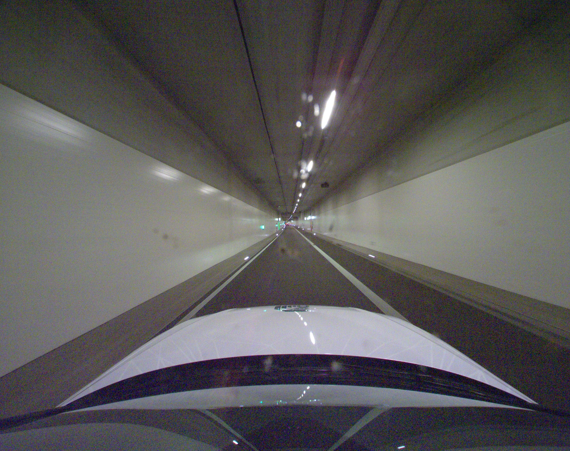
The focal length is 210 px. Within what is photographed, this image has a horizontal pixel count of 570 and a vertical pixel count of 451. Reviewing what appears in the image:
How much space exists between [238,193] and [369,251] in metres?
7.93

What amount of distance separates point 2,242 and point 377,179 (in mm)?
11757

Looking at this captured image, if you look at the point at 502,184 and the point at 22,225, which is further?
the point at 502,184

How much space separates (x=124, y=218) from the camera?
152 inches

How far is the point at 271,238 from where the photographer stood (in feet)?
75.7

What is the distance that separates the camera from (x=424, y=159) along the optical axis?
7.05 metres

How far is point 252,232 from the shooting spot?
16113 millimetres

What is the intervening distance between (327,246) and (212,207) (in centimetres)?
874

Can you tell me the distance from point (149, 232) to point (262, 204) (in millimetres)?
18855

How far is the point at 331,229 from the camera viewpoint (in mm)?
23604

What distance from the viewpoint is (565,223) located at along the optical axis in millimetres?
3514

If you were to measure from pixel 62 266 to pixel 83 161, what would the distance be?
1.48 m

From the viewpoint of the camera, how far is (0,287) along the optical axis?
2163 mm

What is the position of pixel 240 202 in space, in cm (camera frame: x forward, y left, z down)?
(1292, 292, -133)

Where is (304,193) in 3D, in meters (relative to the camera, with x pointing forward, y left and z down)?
(23.19, -1.65, -3.34)

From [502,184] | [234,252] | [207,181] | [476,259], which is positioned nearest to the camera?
[502,184]

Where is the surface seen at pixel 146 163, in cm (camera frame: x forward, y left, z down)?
(449, 301, -125)

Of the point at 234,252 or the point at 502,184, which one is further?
the point at 234,252

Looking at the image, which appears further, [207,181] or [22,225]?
[207,181]

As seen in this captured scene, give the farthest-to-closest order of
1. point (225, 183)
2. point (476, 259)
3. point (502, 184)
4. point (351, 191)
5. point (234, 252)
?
1. point (351, 191)
2. point (234, 252)
3. point (225, 183)
4. point (476, 259)
5. point (502, 184)

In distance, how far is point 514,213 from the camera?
4.30 meters

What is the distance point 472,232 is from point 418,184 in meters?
2.61

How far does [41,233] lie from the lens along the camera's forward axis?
2.55m
